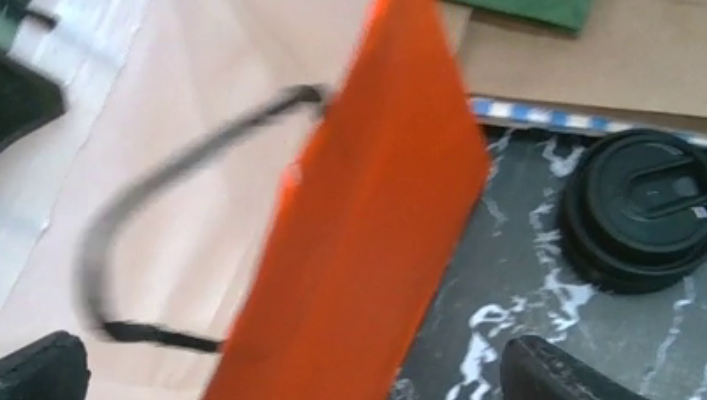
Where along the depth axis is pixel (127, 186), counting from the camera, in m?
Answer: ~0.313m
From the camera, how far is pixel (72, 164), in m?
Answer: ~0.296m
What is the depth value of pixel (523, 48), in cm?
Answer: ~47.5cm
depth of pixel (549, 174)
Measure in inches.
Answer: ~19.3in
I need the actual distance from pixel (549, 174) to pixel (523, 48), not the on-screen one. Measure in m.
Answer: ~0.081m
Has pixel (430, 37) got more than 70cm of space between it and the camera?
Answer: nope
